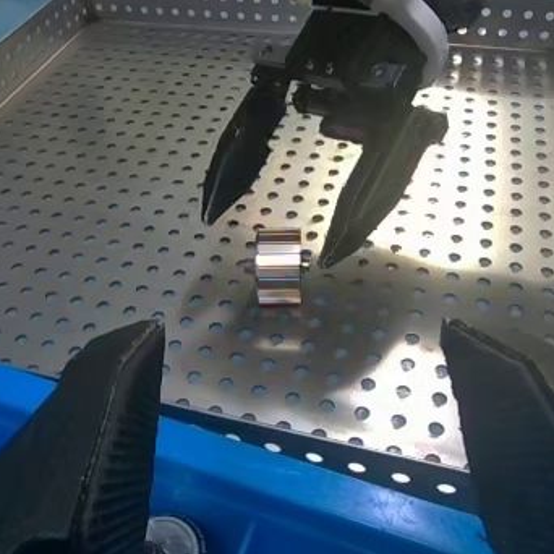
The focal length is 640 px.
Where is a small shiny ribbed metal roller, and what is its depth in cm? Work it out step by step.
Pixel: (282, 264)
Edges: (281, 229), (281, 305)
Size in the image = 305 - 229 = 76 px
Real size ≈ 3.5 cm
Distance from the camera = focal length * real size / size in the image = 640 * 3.5 / 76 = 29.5 cm
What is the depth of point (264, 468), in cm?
18.0
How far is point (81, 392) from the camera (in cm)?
7.8
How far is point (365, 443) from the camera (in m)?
0.247
